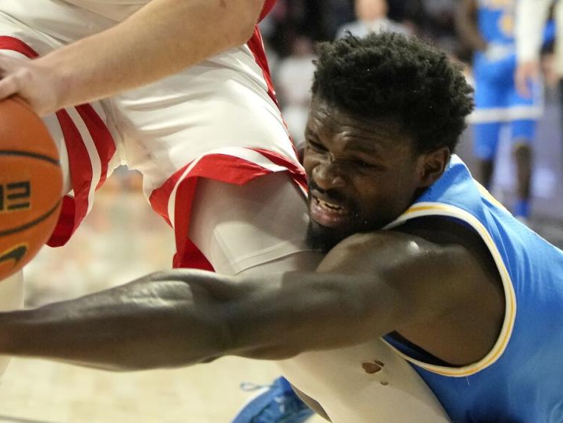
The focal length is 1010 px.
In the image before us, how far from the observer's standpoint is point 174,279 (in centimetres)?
145

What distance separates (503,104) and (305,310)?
6.66m

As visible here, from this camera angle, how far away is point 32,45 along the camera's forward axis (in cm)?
201

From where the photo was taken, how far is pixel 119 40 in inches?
59.7

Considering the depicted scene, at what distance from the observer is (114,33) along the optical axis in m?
1.53

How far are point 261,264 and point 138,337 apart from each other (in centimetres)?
45

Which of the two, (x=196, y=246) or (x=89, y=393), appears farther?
(x=89, y=393)

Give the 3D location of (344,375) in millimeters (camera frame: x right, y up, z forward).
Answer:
(109, -284, 1764)

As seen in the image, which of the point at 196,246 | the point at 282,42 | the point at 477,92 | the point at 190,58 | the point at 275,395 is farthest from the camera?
the point at 282,42

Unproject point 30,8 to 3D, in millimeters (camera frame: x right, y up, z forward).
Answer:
(-519, 420, 2072)

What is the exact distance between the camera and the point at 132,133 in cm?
204

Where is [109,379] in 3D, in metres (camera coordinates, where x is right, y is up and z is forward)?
(-0.66, -0.65, 3.87)

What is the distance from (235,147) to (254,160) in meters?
0.05

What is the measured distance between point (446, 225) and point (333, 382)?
33cm

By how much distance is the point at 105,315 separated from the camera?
1353 mm

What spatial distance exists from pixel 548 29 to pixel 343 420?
7.35 m

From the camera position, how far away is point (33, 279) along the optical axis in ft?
19.6

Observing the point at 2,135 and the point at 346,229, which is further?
the point at 346,229

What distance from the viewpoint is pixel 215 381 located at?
3.89 metres

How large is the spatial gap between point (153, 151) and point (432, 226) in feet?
1.93

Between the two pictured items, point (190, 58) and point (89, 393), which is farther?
point (89, 393)

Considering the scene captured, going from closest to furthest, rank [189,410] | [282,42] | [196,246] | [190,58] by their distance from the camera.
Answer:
1. [190,58]
2. [196,246]
3. [189,410]
4. [282,42]

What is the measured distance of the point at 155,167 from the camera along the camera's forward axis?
2.02 metres
